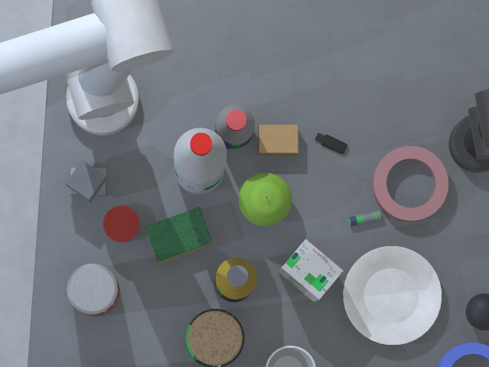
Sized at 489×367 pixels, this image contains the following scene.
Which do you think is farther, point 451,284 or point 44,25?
point 44,25

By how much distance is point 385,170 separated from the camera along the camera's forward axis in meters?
2.63

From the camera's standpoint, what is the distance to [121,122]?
2.62 m

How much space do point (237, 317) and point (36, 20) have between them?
111.7 centimetres

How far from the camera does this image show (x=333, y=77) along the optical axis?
8.760 feet

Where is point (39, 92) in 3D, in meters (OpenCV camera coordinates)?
(-0.417, -0.184, 3.495)

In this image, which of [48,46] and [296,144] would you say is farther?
[296,144]

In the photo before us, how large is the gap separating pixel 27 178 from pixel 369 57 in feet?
3.40

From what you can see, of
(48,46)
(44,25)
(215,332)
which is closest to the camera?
(48,46)

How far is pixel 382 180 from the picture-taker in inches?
103.58

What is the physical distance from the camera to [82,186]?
256.9 cm

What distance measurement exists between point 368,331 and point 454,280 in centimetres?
15.7

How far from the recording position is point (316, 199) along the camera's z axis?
264.8cm

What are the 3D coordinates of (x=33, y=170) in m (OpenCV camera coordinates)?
(-0.427, -0.027, 3.477)

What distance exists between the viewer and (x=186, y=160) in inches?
95.54

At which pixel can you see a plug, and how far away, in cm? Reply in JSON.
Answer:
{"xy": [331, 143], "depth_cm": 265.1}

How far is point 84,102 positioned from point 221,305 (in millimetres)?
401

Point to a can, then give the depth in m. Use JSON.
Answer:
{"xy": [93, 290], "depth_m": 2.511}

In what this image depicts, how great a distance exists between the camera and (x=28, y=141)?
11.429ft
